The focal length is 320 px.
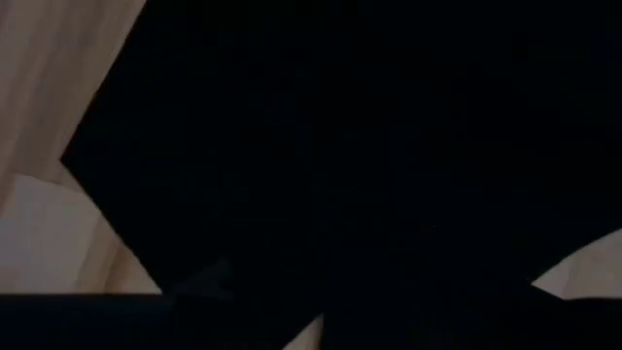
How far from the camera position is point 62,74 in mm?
151

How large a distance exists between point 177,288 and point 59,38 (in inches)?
5.34

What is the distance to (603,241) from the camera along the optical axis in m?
0.21

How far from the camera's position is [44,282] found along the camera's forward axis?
0.509 feet

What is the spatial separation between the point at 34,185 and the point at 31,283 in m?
0.05

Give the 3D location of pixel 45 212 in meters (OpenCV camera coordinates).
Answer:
(-0.132, 0.017, 0.153)

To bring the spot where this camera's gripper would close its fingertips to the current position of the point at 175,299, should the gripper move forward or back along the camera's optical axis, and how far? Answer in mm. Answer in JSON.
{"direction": "back", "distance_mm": 74}

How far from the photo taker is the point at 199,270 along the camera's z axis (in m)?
0.17

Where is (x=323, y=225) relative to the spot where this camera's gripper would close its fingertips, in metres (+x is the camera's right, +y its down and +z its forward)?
(-0.005, 0.007, 0.064)

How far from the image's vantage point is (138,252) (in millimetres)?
160

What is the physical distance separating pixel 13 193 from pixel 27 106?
0.140 ft

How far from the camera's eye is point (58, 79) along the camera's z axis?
5.93 inches

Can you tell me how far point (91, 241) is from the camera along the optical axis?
158 millimetres

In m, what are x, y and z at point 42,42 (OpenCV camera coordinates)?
(-0.129, -0.065, 0.149)

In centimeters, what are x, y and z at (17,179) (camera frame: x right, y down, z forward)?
(-14.3, 0.1, 15.0)

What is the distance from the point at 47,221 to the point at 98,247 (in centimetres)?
2.7

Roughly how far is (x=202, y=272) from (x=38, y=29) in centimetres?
14.1

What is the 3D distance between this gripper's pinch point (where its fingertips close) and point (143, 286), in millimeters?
119

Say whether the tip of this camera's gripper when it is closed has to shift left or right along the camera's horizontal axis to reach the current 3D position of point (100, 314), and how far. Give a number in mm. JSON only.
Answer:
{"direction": "left", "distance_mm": 34}

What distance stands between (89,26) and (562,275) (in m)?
0.31

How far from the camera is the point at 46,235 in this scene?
0.505 feet

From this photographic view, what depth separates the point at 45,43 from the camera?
5.86 inches
